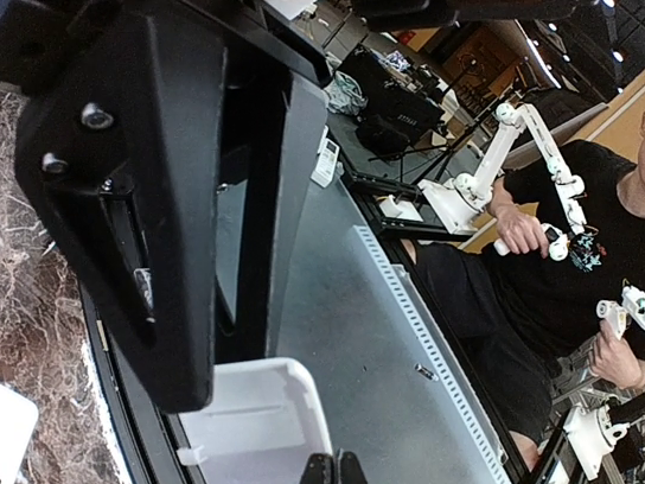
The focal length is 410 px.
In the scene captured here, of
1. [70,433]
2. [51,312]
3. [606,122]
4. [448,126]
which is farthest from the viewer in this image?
[448,126]

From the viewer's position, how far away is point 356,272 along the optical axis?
24.06 inches

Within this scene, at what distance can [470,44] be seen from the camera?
14.164 feet

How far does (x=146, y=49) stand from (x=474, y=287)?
3.123 ft

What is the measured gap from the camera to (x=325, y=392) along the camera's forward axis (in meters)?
0.426

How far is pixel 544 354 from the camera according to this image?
34.22 inches

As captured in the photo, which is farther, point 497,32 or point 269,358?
point 497,32

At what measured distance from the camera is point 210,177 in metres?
0.075

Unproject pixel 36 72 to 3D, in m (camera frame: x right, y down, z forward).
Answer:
(-0.067, -0.040, 0.074)

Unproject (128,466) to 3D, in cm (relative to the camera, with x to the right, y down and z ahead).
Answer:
(-15.0, 17.2, 25.6)

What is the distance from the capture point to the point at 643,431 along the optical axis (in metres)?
2.176

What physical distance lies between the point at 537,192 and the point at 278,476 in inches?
37.81

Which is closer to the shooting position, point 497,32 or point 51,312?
point 51,312

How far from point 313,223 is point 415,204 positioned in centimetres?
37.3

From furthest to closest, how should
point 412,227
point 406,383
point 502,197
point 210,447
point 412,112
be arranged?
1. point 412,112
2. point 502,197
3. point 412,227
4. point 406,383
5. point 210,447

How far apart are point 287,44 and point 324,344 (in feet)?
1.323

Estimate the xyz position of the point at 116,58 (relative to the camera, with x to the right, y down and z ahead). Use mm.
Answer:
(-37, -33, 62)

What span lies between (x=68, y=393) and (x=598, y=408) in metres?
0.961

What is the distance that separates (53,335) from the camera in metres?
0.280

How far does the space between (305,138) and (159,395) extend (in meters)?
0.073

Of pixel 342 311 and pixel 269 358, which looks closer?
pixel 269 358

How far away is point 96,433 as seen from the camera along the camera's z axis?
25.6 cm

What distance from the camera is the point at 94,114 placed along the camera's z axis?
2.78 inches
